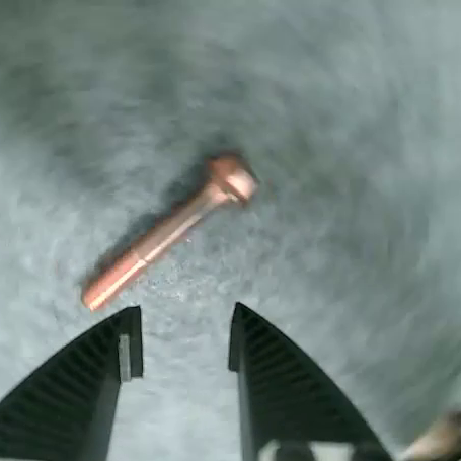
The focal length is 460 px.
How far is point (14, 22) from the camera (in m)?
0.127
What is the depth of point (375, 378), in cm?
20.4
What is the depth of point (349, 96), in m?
0.145
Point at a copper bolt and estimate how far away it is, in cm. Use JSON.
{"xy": [230, 182], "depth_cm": 14.8}
